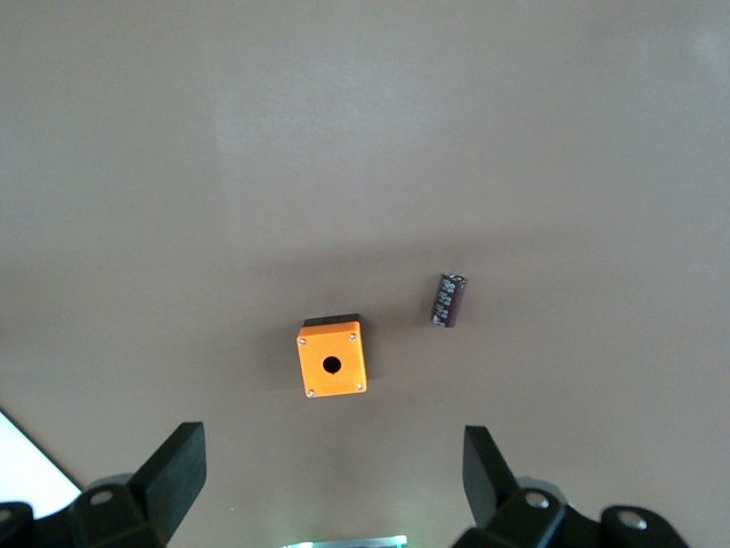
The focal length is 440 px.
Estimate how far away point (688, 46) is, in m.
0.49
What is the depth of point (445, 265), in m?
0.55
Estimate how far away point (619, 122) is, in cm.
50.7
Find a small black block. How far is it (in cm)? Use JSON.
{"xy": [448, 299], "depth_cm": 53.4}
